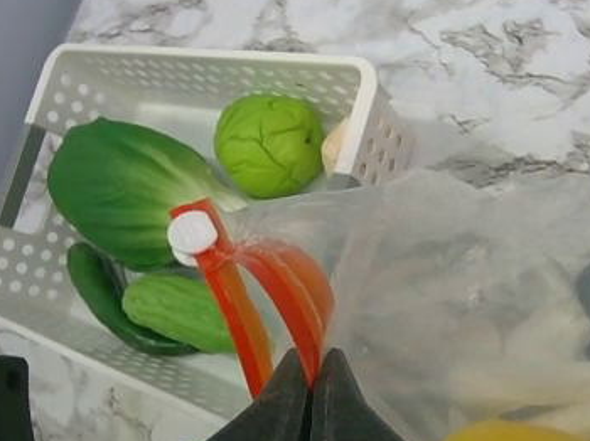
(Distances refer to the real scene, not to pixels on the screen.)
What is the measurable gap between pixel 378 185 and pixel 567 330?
129 millimetres

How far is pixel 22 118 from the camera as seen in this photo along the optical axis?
0.72 m

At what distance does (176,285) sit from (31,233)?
16.4 centimetres

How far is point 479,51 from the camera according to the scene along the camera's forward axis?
1.366 feet

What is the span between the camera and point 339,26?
0.49 m

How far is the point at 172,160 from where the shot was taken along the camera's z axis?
18.00 inches

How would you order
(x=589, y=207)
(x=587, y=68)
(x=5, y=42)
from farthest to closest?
(x=5, y=42) > (x=587, y=68) > (x=589, y=207)

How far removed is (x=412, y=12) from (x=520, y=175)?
14.6 cm

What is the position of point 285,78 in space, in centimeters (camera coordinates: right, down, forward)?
(-0.5, -8.6, 41.2)

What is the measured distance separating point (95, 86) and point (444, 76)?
279 mm

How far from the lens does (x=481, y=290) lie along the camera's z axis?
0.34 metres

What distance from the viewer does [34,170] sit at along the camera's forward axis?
0.53m

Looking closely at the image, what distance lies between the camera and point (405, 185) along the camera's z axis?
39.3cm

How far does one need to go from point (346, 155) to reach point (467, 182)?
0.09 m

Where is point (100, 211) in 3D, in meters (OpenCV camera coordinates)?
(-0.133, -0.005, 0.466)

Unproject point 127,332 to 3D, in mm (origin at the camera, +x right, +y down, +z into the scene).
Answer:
(-120, 81, 481)

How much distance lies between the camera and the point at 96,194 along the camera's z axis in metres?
0.47

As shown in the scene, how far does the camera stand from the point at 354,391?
112 mm

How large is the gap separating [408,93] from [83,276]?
0.915 feet

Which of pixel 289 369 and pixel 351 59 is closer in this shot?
pixel 289 369

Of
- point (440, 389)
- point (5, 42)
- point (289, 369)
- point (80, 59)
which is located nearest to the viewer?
point (289, 369)

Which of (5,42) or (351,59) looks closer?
(351,59)

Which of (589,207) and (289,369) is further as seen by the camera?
(589,207)
